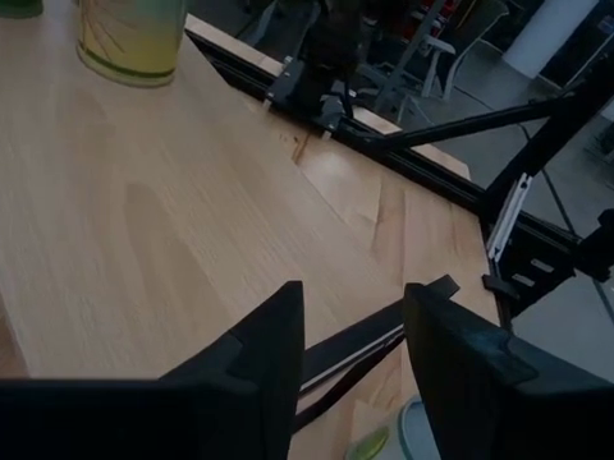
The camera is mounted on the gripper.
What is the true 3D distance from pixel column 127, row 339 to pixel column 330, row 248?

Straight line: 0.132 meters.

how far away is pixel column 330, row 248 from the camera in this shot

Pixel column 330, row 248 sits about 0.259 meters away.

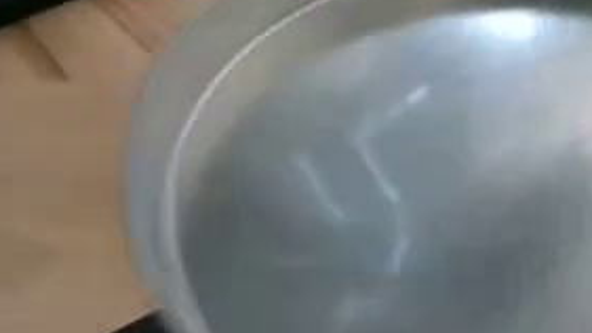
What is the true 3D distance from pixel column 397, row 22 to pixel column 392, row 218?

Straight line: 0.041 meters.

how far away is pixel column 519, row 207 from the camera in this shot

Pixel column 519, row 207 sits about 0.091 meters away.

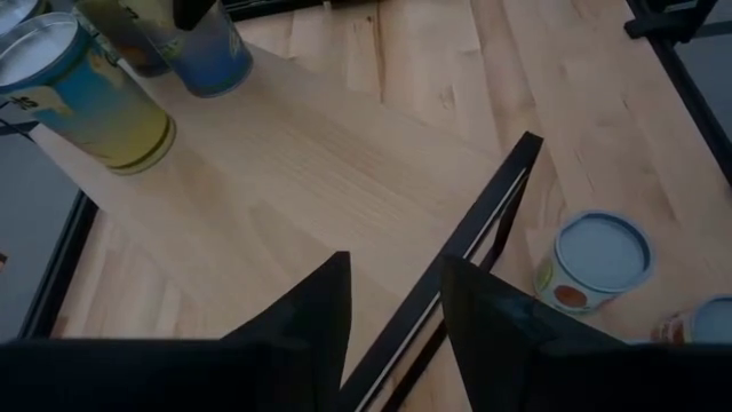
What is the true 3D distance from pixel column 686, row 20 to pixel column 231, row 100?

Straight line: 0.557 meters.

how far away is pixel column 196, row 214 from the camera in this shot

Pixel column 196, row 214 sits about 0.258 meters away.

